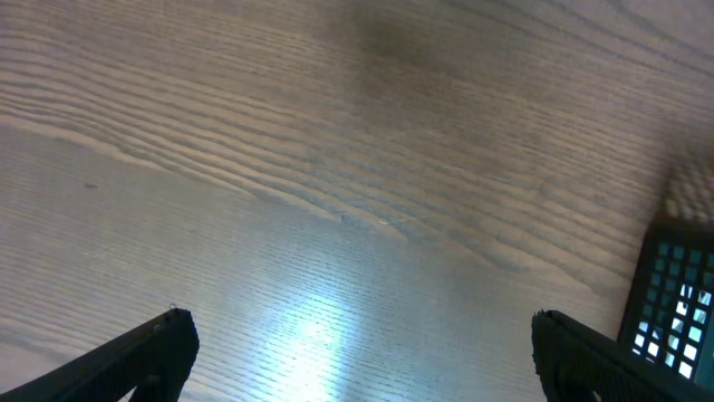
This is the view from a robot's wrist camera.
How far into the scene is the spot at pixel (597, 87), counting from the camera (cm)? Around 29.6cm
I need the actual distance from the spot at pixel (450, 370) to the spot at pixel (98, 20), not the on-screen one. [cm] Around 42.9cm
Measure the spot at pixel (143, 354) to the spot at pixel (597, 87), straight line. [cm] Around 35.1cm
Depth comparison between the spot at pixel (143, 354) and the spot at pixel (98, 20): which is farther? The spot at pixel (98, 20)
